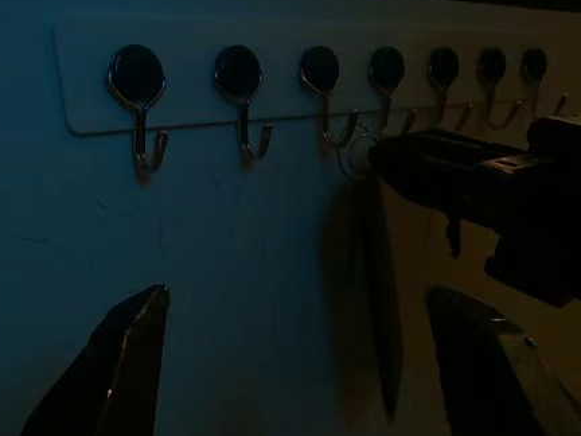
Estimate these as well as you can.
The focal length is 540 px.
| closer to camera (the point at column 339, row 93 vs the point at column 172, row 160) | point at column 172, row 160 |
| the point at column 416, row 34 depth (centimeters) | 29.1 |
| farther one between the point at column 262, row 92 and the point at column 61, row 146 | point at column 262, row 92 |
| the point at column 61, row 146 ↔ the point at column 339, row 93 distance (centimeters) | 13.4 |
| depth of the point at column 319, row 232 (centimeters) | 26.0 |
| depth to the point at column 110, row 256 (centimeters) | 19.8 |
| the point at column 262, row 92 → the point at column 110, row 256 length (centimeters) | 9.6 |
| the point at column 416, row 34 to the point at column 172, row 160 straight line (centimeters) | 15.7 |
